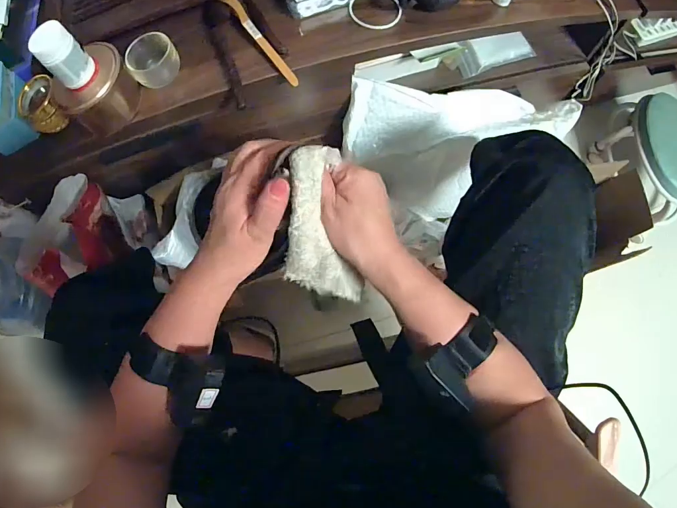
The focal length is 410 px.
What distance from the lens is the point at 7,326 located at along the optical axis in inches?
23.25

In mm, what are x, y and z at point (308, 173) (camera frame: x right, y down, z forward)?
(-24, -64, 322)

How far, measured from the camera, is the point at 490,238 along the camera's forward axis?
0.427m

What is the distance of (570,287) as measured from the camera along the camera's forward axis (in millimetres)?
398

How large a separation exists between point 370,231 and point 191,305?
0.530 ft

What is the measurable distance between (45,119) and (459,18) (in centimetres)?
57.6

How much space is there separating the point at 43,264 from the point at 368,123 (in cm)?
54.3

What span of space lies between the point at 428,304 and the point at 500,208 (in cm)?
15.2

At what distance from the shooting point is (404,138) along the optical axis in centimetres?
61.3

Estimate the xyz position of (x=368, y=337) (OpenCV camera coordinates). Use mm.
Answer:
(42, 114, 552)

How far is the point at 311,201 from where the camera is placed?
32.7cm

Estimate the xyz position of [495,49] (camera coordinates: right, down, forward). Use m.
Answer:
(0.317, -0.374, 0.672)

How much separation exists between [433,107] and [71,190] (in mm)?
577

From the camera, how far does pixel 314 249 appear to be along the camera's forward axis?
34.2cm

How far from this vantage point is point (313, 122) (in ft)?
2.131

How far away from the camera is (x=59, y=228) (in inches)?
21.24

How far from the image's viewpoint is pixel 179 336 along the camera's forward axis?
0.321 meters

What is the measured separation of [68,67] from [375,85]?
1.348 feet
